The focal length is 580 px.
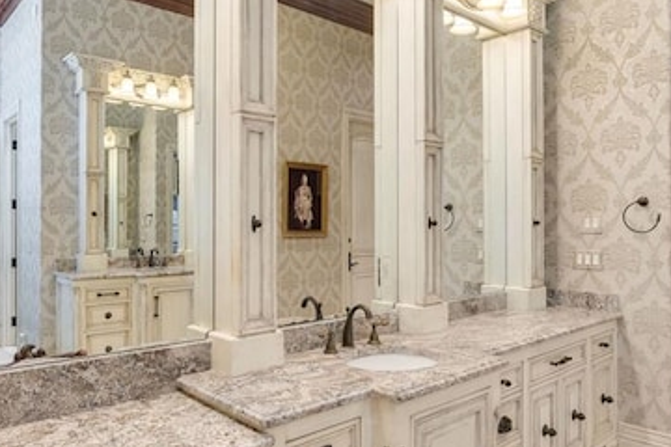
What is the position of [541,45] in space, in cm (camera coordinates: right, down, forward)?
(121, -105, 347)

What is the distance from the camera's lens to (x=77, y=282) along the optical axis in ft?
5.64

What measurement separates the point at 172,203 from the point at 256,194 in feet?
0.96

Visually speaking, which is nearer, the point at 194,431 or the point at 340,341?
the point at 194,431

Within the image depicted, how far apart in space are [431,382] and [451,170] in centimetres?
172

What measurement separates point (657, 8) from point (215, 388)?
10.1 feet

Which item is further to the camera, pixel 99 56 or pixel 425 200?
pixel 425 200

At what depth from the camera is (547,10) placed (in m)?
3.68

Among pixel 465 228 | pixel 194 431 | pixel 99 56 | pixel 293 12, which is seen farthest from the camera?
pixel 465 228

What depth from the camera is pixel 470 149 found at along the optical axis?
3.39 meters

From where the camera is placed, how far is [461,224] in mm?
3288

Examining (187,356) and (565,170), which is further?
(565,170)

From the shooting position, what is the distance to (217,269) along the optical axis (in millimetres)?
1930

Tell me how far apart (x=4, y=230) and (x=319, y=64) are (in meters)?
1.46

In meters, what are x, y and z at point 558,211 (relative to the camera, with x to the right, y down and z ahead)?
(1.36, -0.08, 3.63)

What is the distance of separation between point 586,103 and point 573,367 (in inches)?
62.1

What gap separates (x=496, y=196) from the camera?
3418 millimetres

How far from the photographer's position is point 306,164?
8.07 ft

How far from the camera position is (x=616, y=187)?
3.39 m

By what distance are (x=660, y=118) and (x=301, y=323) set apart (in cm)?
230

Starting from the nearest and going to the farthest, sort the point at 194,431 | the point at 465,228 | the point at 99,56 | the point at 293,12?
1. the point at 194,431
2. the point at 99,56
3. the point at 293,12
4. the point at 465,228

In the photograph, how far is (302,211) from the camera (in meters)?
2.44

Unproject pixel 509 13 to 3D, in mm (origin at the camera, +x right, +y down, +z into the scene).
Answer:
(965, -1172, 3274)
